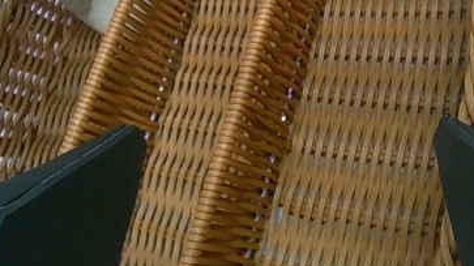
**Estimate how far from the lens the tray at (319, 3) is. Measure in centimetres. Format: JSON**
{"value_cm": 26.9}

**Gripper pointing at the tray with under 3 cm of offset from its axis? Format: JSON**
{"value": false}

